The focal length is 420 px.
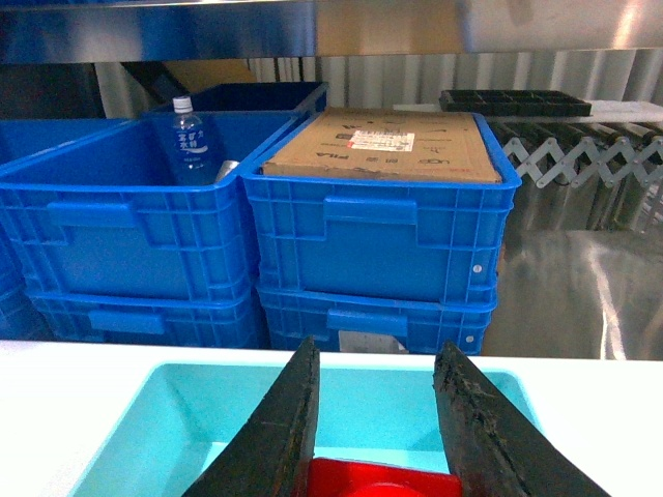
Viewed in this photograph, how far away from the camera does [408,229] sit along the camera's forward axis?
1.578ft

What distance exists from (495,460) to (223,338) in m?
0.529

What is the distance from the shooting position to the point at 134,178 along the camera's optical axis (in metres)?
0.781

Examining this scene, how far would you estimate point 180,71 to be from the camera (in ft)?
4.196

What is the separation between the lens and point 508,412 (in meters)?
0.074

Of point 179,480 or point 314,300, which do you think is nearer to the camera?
point 179,480

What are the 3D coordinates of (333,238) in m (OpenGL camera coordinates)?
(-0.005, 0.024, -0.504)

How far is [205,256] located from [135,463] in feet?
0.789

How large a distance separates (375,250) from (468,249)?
0.108 m

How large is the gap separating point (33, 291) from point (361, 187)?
1.534 feet

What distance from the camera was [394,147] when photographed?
0.620m

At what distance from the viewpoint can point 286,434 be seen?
69 millimetres

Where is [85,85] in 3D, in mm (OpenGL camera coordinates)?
(-680, 471, -1119)

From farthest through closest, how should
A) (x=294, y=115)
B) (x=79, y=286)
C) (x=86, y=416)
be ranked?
(x=294, y=115) > (x=79, y=286) > (x=86, y=416)

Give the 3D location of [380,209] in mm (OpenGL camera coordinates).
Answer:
(48, 55, -462)

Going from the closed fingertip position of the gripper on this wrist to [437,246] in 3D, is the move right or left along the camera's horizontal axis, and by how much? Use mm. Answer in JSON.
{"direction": "right", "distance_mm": 108}

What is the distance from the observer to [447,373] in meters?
0.089

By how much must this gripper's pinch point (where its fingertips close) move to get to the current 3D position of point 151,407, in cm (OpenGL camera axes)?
(-16.5, -10.3, -24.8)

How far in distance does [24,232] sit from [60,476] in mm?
300

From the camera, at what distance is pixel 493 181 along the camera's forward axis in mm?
462

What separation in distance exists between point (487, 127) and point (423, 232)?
1.030 feet

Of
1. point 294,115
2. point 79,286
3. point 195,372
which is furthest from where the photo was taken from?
point 294,115

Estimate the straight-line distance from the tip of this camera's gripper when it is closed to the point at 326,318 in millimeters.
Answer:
462

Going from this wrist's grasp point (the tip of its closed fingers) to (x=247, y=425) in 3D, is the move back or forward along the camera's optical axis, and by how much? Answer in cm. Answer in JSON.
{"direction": "back", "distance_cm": 3.0}

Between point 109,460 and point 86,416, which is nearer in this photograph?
point 109,460

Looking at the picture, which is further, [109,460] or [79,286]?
[79,286]

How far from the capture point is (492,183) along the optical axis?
44.4cm
